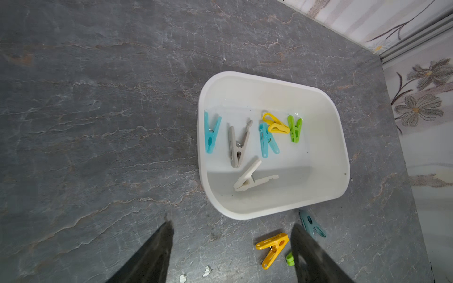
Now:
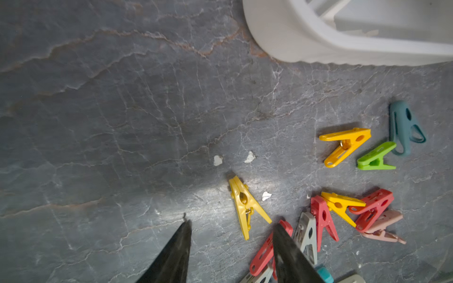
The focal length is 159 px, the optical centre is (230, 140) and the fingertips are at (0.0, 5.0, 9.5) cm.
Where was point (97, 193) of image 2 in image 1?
out of view
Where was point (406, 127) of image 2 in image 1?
[310, 229]
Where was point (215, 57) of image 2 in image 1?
[183, 205]
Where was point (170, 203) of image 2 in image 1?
out of view
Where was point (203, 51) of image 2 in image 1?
[176, 202]
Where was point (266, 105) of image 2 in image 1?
[217, 229]
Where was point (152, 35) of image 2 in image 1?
[144, 199]
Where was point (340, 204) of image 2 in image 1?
out of view
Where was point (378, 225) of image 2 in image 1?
out of view
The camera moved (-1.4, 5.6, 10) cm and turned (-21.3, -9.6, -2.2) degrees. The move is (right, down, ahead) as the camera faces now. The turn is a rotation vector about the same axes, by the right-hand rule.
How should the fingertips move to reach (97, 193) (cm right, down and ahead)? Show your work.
In image 1: out of view, so can't triangulate
Estimated depth ≈ 11.6 cm
Right of the camera ≈ -9.8 cm
Down from the camera ≈ 3.7 cm
Offset = (right, down, depth) - fingertips = (-9.8, 3.7, 11.6) - (0.0, 5.0, 9.5) = (-9.8, -1.3, 2.1) cm
Between the fingers? no
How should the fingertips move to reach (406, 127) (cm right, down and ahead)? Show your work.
In image 1: (310, 229)
Lens distortion: small
Corrected for the turn = (310, 229) rotated by (21.3, 9.6, 2.2) degrees = (331, 170)
Shift in x = 331 - 406 = -75 px
Pixels from centre = 331 - 230 = 101 px
Depth = (focal length * move right - pixels from centre * move ahead) / shift = (159 * (-1.4) - 101 * 10) / (-75) = (-222.6 - 1010) / (-75) = -1232.6 / (-75) = 16.4 cm
Right of the camera ≈ 18.4 cm
Down from the camera ≈ -1.2 cm
Offset = (right, down, depth) - fingertips = (18.4, -1.2, 16.4) - (0.0, 5.0, 9.5) = (18.4, -6.2, 6.9) cm
Between the fingers? no
